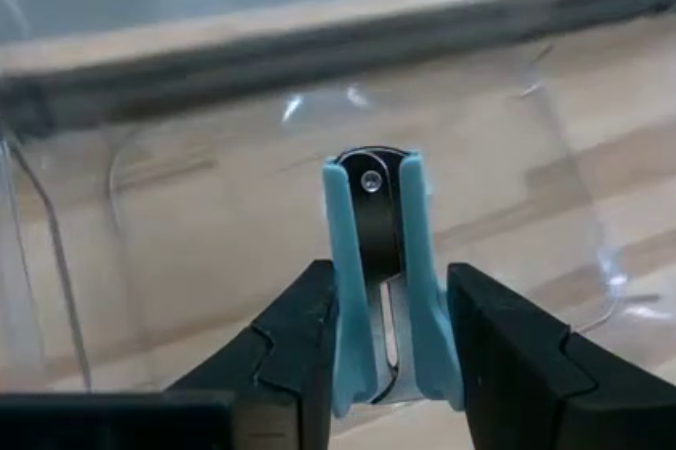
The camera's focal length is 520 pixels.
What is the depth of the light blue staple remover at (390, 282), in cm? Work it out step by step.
Physical size ≈ 5.3 cm
Edge pixels: (384, 147), (397, 401)
Size in the image = √((397 - 384)² + (401 - 147)²) = 254 px
Depth = focal length · physical size / size in the image = 520 · 5.3 / 254 = 10.9 cm
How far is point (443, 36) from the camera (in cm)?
27.3
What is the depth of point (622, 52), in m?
0.315
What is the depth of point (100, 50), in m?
0.221
